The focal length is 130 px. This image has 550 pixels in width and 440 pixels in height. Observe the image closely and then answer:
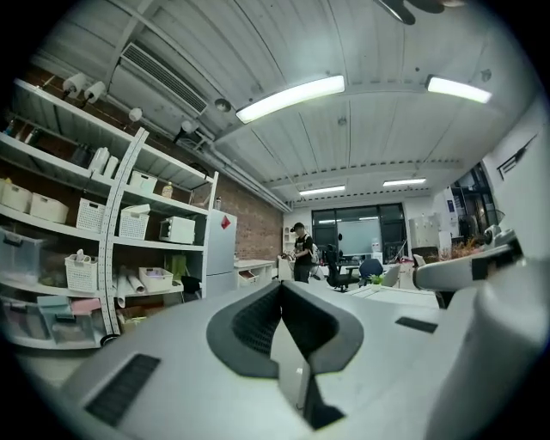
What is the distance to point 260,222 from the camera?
3.701 metres

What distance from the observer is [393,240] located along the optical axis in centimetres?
359.9

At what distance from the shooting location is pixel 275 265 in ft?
13.863

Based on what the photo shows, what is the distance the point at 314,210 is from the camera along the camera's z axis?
15.848ft

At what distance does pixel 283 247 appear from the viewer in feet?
15.633

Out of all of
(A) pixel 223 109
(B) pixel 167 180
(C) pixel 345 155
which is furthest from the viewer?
(C) pixel 345 155

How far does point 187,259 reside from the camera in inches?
58.55

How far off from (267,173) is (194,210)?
7.432 feet

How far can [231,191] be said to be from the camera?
272.5 cm

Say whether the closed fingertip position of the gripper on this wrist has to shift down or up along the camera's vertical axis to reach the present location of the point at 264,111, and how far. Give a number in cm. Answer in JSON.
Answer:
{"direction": "up", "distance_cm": 123.6}

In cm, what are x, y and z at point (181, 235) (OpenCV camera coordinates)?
(-97.6, 17.8, 113.4)

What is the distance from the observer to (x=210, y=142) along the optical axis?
1.694 meters

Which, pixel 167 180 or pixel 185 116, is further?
pixel 167 180

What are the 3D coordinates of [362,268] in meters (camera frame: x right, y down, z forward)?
(1.581, 0.950, 2.122)

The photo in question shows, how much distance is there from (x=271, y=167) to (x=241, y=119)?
5.395 ft

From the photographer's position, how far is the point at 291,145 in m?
2.224

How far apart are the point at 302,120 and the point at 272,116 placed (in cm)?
52.5

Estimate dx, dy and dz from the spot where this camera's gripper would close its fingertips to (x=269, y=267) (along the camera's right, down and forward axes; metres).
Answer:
(-0.213, 1.083, 2.764)

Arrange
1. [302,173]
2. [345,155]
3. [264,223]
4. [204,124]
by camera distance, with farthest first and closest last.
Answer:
[264,223] > [302,173] > [345,155] > [204,124]

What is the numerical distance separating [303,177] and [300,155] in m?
0.750

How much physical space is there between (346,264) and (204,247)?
452.3cm

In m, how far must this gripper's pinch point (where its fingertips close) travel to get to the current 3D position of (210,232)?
1.618

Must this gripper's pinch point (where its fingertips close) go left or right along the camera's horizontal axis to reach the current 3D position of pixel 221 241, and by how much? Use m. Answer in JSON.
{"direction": "left", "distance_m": 0.761}

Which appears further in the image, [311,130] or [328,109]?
[311,130]

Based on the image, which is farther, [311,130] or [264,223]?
[264,223]

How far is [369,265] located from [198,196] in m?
3.245

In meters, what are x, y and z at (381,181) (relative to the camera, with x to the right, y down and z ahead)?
(3.002, -1.072, 3.156)
